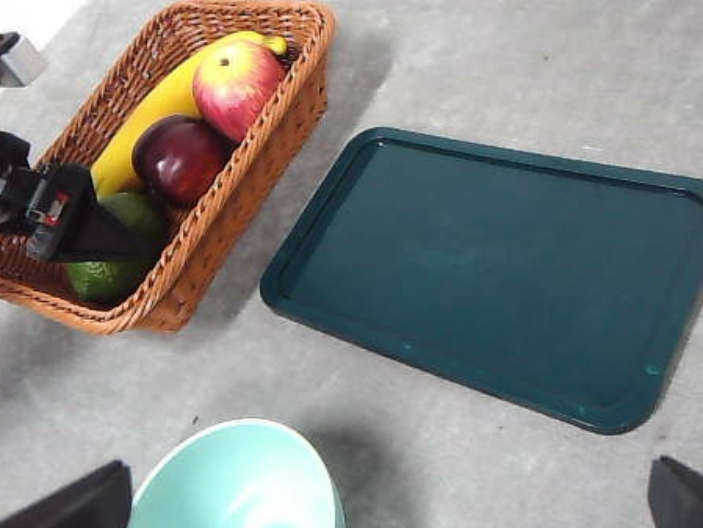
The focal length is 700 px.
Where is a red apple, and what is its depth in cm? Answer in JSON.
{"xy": [238, 86], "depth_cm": 49.9}
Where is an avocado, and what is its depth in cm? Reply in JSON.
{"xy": [113, 270], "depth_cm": 47.1}
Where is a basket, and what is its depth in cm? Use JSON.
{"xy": [229, 190], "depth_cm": 45.9}
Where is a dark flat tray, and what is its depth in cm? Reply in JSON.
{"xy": [495, 273], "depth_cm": 42.7}
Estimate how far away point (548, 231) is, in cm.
42.9
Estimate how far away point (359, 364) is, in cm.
43.2
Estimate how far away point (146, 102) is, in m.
0.555
